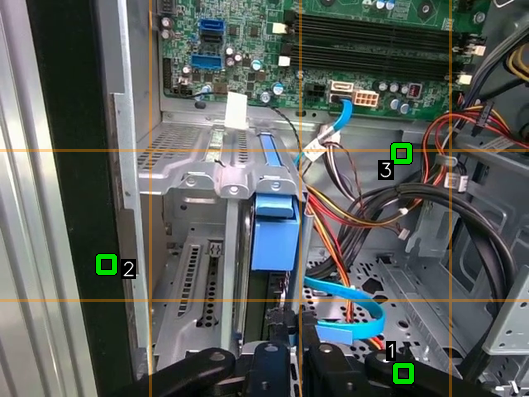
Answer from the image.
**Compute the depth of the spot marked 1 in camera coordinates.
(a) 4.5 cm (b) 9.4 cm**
b

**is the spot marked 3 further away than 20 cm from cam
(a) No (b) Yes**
b

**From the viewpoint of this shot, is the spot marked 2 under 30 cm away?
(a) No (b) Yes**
b

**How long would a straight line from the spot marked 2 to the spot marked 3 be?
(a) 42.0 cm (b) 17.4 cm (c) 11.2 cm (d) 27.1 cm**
d

